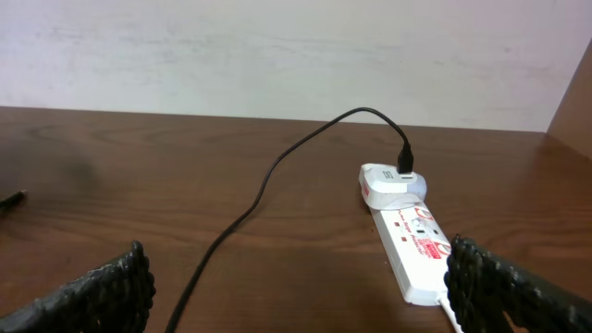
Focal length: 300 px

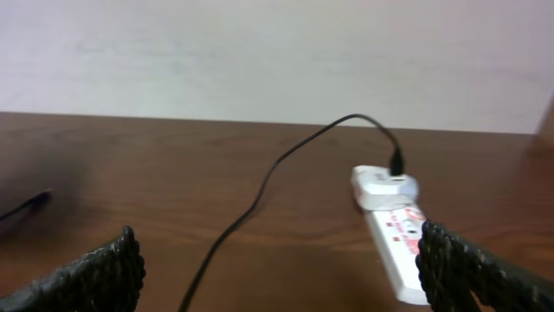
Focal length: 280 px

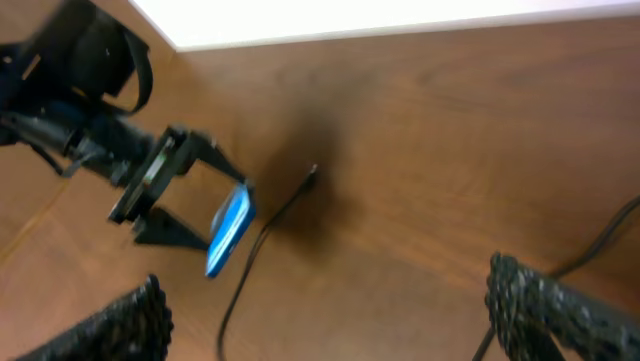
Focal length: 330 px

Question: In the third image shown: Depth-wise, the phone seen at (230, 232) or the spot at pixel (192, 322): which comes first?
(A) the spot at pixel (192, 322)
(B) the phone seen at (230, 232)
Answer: (B)

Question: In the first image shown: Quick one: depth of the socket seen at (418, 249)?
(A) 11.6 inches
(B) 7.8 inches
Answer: (A)

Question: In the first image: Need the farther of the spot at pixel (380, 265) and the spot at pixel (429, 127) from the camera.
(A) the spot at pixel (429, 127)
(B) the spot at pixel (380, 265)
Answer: (A)

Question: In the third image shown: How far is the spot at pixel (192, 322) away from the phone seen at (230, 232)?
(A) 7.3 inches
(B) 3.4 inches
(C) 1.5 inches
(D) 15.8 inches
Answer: (A)

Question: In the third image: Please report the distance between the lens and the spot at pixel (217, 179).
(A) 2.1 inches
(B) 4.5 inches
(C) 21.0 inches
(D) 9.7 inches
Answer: (C)

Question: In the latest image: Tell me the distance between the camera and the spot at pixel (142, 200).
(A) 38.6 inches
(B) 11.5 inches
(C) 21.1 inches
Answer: (B)

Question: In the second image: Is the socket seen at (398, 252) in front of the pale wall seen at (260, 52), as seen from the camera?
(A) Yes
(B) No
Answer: (A)

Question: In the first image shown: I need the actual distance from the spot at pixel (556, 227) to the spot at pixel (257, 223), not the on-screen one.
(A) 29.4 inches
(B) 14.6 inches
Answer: (B)

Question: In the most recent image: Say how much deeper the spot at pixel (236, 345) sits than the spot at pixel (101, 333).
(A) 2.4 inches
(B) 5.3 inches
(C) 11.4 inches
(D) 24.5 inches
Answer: (C)

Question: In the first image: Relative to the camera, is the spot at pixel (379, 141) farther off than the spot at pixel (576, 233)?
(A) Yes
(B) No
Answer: (A)

